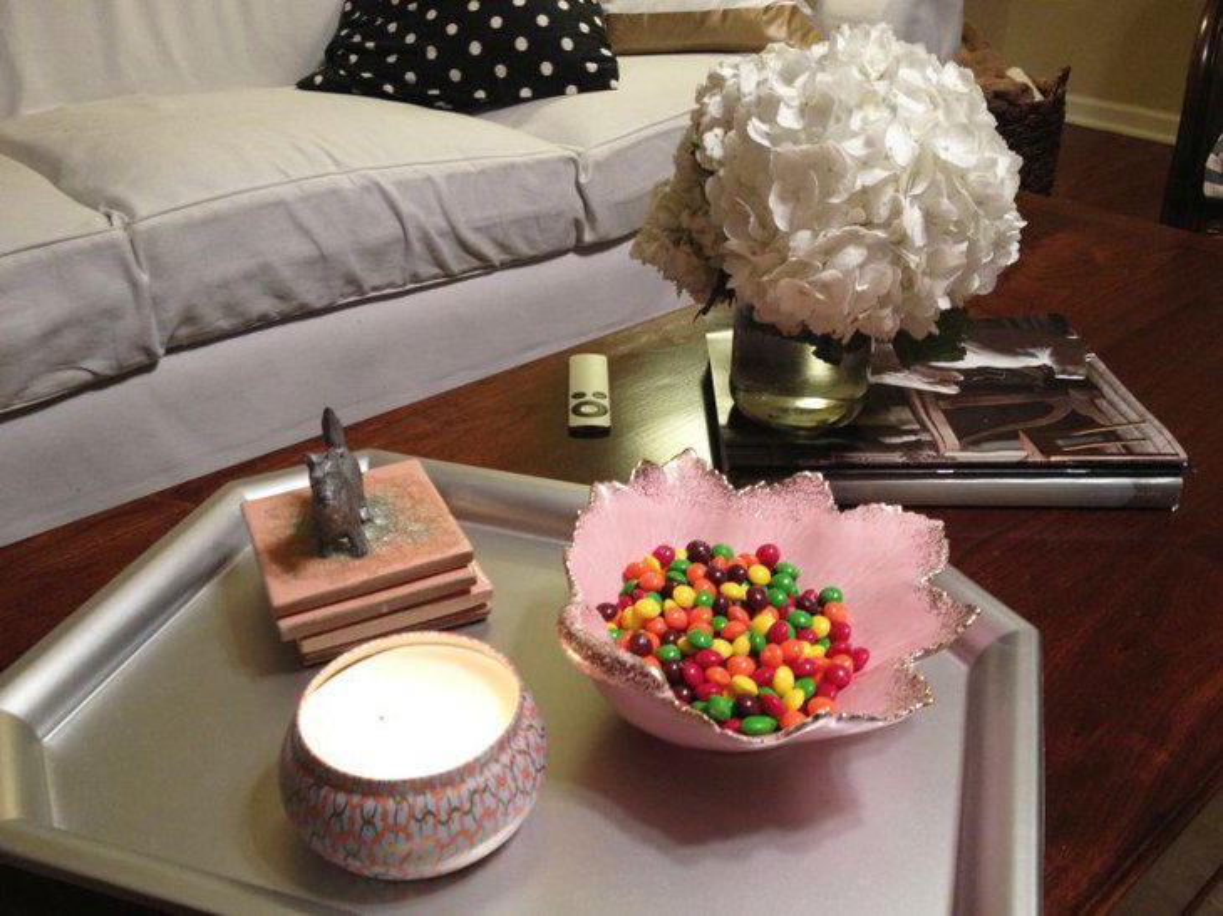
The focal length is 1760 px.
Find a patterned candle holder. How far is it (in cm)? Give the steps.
Location: (411, 757)
Edge pixels: (287, 811), (531, 700)
Apparent size = sqrt((531 - 287)**2 + (811 - 700)**2) = 268 px
Physical size ~ 12.2 cm
Distance = focal length * physical size / apparent size = 1760 * 12.2 / 268 = 80.1 cm
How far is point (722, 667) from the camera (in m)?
0.866
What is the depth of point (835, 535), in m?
0.957
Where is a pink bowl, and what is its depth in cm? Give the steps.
Location: (810, 541)
Edge pixels: (565, 565), (977, 612)
Apparent size = sqrt((977 - 565)**2 + (612 - 565)**2) = 415 px
Physical size ~ 22.1 cm
Distance = focal length * physical size / apparent size = 1760 * 22.1 / 415 = 93.7 cm
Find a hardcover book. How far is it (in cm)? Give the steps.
Location: (970, 429)
Edge pixels: (712, 426), (1175, 439)
Apparent size = sqrt((1175 - 712)**2 + (439 - 426)**2) = 463 px
Physical size ~ 29.9 cm
Distance = focal length * physical size / apparent size = 1760 * 29.9 / 463 = 113.7 cm
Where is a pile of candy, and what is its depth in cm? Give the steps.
Location: (736, 635)
Edge pixels: (622, 588), (850, 682)
Apparent size = sqrt((850 - 622)**2 + (682 - 588)**2) = 247 px
Physical size ~ 12.5 cm
Distance = focal length * physical size / apparent size = 1760 * 12.5 / 247 = 89.1 cm
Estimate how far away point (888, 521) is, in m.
0.949
